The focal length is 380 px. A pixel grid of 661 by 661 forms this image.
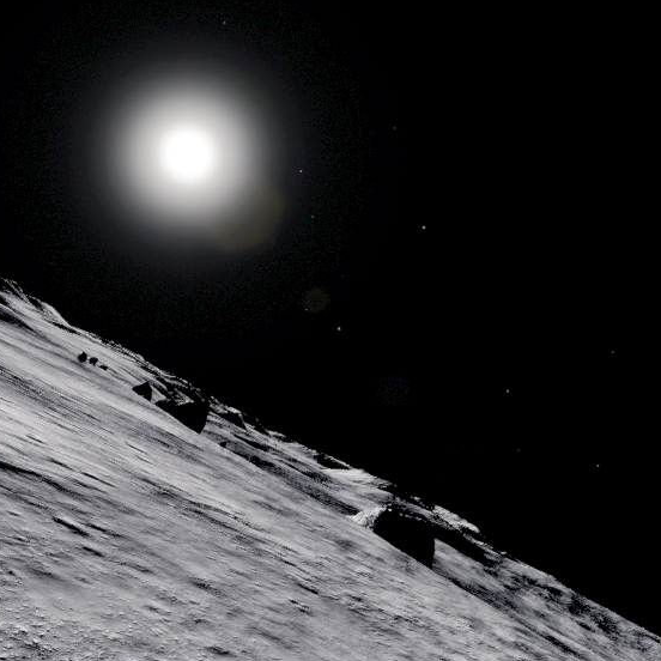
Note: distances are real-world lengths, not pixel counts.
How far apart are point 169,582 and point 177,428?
48816 mm

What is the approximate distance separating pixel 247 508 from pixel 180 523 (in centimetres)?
1220

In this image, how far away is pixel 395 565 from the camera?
35852 mm

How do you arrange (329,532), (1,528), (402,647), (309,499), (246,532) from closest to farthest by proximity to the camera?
(1,528)
(402,647)
(246,532)
(329,532)
(309,499)

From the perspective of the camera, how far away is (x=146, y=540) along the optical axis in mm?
12295

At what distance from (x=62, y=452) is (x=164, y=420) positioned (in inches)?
1604

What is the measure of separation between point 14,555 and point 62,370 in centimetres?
5055

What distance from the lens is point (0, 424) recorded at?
16.7 meters

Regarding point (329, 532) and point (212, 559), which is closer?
point (212, 559)

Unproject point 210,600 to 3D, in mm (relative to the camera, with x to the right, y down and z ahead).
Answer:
(-3243, 7399, 10436)

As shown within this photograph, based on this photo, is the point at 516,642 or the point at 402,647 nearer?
the point at 402,647

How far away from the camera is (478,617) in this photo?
101 feet

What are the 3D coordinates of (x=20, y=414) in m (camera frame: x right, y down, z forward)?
(-15.73, 4.41, 20.34)

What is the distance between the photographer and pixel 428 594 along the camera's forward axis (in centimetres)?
2992

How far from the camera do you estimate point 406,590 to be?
27.0m

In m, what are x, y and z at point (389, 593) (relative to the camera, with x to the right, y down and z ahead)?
(3.79, 16.61, 23.48)

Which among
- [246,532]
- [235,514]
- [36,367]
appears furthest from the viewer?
[36,367]

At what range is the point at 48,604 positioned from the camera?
704 centimetres

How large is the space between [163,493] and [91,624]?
1293cm

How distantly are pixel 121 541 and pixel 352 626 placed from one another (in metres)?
9.03

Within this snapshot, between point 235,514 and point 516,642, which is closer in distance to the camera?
point 235,514

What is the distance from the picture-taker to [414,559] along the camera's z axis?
163 ft

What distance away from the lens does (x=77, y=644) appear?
21.0 feet
